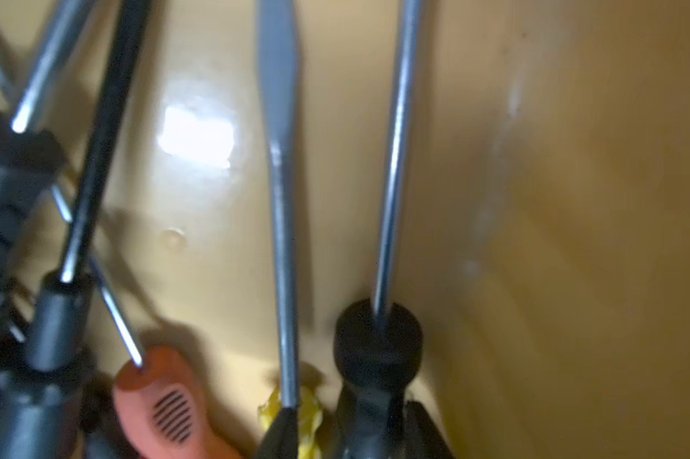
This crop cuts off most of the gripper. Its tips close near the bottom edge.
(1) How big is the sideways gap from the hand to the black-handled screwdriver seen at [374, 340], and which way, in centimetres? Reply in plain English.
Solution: Roughly 0.7 cm right for the black-handled screwdriver seen at [374, 340].
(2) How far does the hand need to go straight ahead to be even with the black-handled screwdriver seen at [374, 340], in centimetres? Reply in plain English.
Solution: 0.8 cm.
